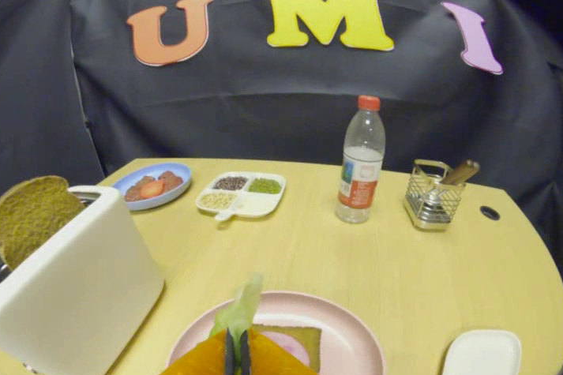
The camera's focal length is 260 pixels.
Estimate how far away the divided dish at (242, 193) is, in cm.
51.1
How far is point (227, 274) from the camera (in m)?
0.338
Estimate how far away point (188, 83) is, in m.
0.672
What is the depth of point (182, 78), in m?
0.663
